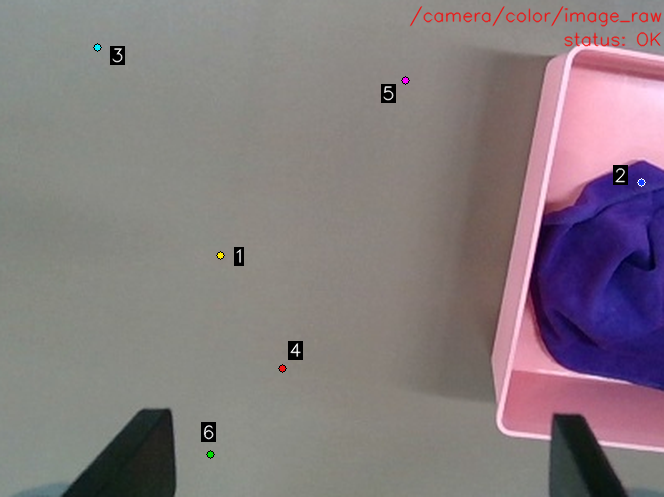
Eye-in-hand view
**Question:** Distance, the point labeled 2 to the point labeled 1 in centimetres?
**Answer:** roughly 39.2 centimeters

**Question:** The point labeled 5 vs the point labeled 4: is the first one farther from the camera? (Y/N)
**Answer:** N

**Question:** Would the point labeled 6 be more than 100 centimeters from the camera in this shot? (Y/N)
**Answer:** N

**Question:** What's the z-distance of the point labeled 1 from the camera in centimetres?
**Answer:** Roughly 61.8 centimeters.

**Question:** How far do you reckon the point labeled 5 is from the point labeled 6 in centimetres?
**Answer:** Close to 41.8 centimeters.

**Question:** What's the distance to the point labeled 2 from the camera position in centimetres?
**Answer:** Maybe 54.9 centimeters.

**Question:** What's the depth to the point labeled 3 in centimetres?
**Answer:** That's 57.2 centimeters.

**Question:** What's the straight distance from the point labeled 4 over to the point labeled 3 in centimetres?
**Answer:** Somewhere around 33.8 centimeters.

